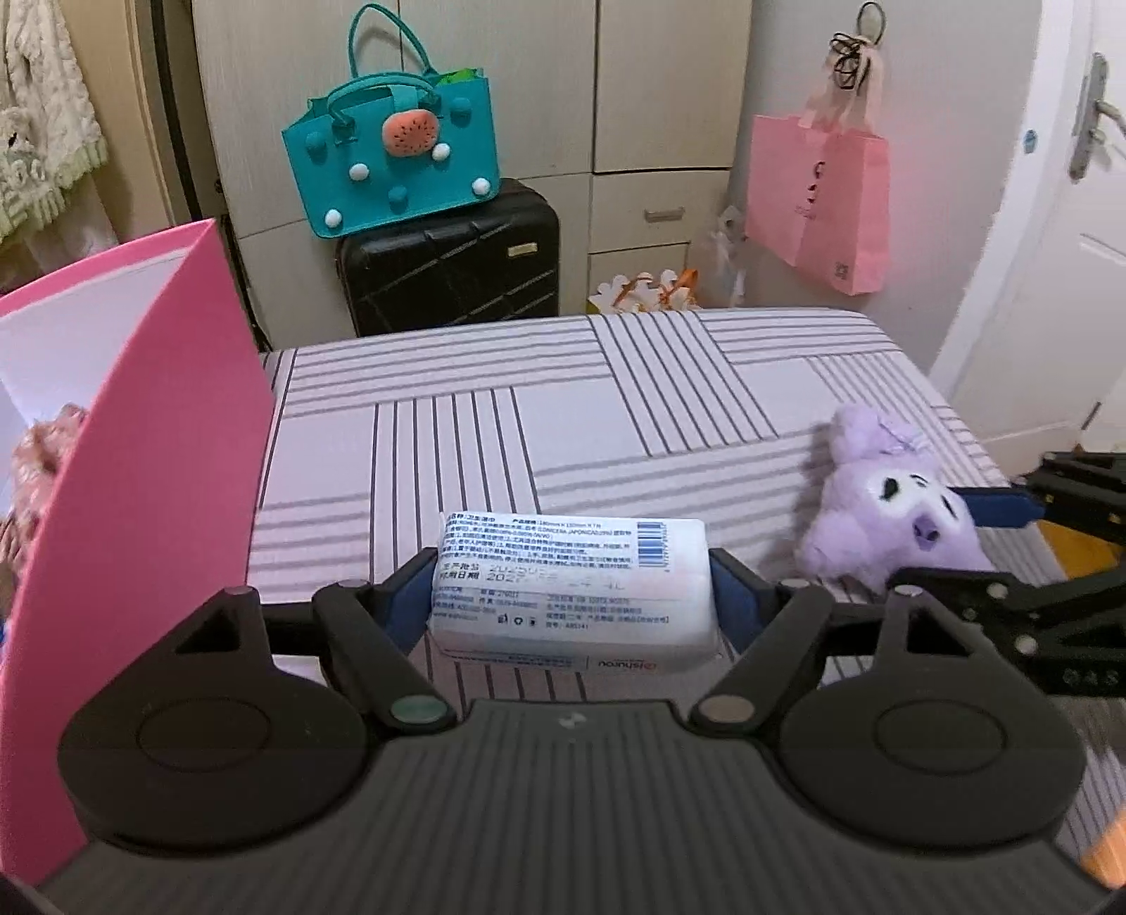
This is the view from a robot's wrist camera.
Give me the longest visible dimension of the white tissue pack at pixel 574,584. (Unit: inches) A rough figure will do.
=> 3 inches
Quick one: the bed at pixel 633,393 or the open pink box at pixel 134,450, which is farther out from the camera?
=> the bed
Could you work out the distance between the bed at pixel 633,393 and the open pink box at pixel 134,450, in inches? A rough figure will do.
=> 9 inches
